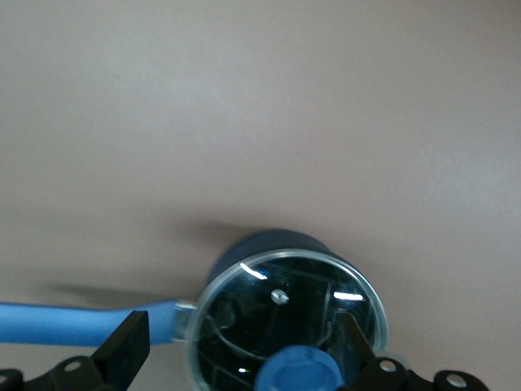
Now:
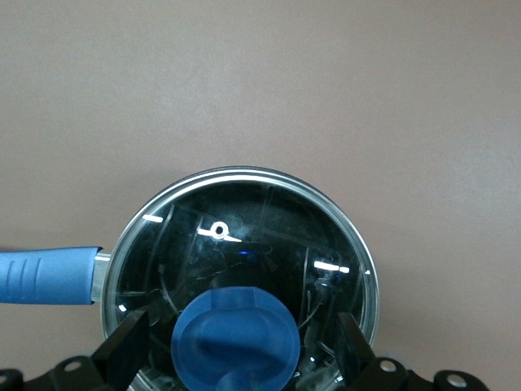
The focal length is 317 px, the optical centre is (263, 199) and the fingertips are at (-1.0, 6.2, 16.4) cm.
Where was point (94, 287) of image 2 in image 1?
[174, 330]
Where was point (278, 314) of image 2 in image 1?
[329, 364]
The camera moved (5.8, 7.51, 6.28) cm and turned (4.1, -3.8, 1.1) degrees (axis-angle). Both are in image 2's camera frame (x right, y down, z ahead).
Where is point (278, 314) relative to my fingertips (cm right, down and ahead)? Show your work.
Match in image 1: (329, 364)
Lens distortion: small
With the camera's turn undone = (329, 364) rotated by (-4.1, 3.8, -1.1) degrees = (358, 396)
Parallax in y = 396 - 314 = 82 px
Pixels from centre = 396 - 199 = 197 px
Depth = (focal length * move down - pixels from centre * move ahead) / parallax = (317 * 7.51 - 197 * 6.28) / 82 = (2380.67 - 1237.16) / 82 = 1143.51 / 82 = 13.9 cm
Right of the camera = (x - centre x) * depth / focal length = (278 - 263) * 13.9 / 317 = 0.7 cm
Down from the camera = (y - centre y) * depth / focal length = (314 - 199) * 13.9 / 317 = 5.0 cm
From the fingertips = (right, down, depth) - fingertips = (0.7, 5.0, 13.9) - (-1.0, 6.2, 16.4) = (1.7, -1.2, -2.5) cm
Between the fingers? maybe
